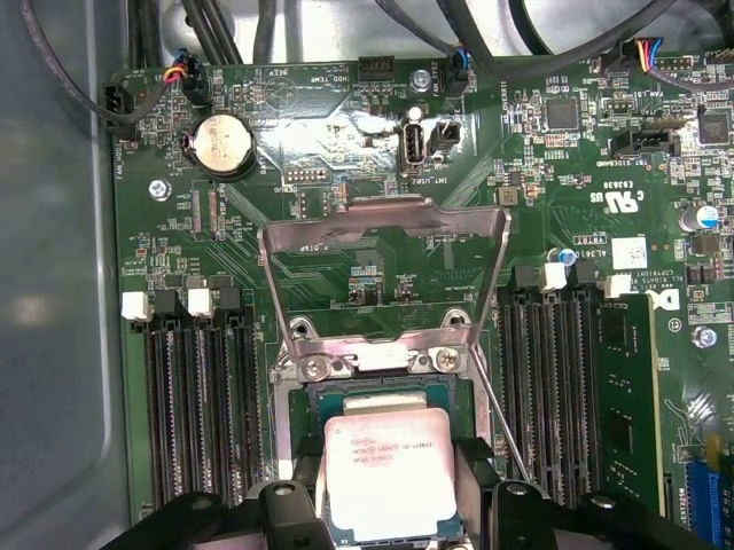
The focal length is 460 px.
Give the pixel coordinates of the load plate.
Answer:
[384,224]

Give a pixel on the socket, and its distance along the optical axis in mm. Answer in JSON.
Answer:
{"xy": [301, 364], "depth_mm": 158}

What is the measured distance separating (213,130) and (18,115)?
55 mm

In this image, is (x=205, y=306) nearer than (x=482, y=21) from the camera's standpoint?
Yes

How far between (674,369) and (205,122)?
193 mm

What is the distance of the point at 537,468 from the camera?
0.163 m

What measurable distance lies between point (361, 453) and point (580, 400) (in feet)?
0.265

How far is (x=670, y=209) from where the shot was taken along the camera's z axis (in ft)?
0.554

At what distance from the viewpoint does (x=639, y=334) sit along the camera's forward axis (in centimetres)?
13.9

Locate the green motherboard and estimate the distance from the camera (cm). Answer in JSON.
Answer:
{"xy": [345, 115], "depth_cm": 16.4}

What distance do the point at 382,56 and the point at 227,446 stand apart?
14.9 cm

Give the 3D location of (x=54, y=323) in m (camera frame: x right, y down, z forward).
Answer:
(-0.090, 0.012, 0.129)

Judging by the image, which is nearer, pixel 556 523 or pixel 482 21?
pixel 556 523

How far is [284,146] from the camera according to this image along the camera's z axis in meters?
0.163

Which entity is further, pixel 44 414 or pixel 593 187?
pixel 593 187

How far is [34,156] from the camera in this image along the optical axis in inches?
4.90

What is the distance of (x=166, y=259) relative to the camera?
0.160 m

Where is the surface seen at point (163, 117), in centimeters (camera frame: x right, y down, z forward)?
(-7.3, -5.8, 16.1)

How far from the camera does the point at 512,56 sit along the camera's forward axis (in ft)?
0.557

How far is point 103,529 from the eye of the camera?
147mm
